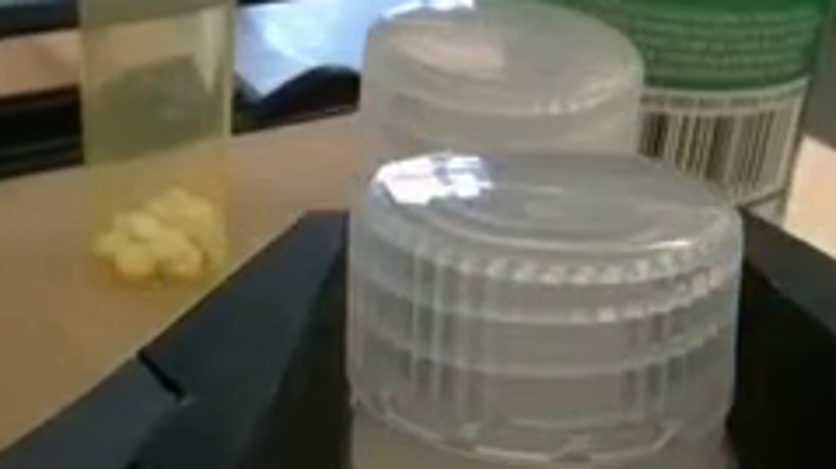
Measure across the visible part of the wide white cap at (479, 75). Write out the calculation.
Physical size ~ 3.5 cm
Opposite edges: (361, 77), (641, 73)
Size in the image = sqrt((641 - 361)**2 + (77 - 73)**2) = 280 px
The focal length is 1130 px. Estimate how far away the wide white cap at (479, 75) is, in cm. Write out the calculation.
Depth = focal length * physical size / size in the image = 1130 * 3.5 / 280 = 14.1 cm
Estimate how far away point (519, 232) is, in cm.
9.1
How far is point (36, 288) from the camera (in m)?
0.177
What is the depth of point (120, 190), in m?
0.178
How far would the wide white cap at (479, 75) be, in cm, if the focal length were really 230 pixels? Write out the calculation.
Depth = focal length * physical size / size in the image = 230 * 3.5 / 280 = 2.9 cm
